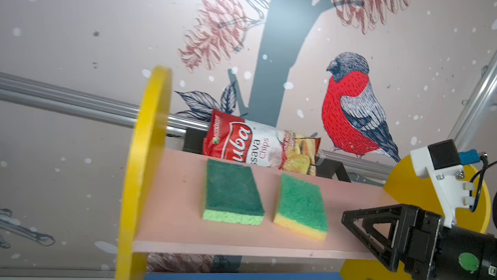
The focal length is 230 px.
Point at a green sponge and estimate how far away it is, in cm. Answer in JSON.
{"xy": [231, 199], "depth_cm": 27.9}
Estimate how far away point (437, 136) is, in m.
0.733
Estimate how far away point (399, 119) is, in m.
0.683
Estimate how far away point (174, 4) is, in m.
0.451
